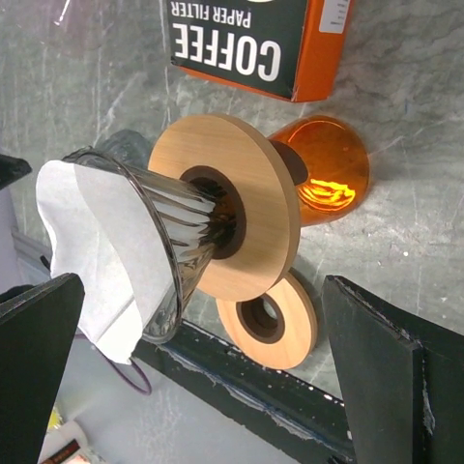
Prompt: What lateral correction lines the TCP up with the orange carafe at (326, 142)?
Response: 8.6 cm right

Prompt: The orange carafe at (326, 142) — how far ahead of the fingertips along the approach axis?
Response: 17.1 cm

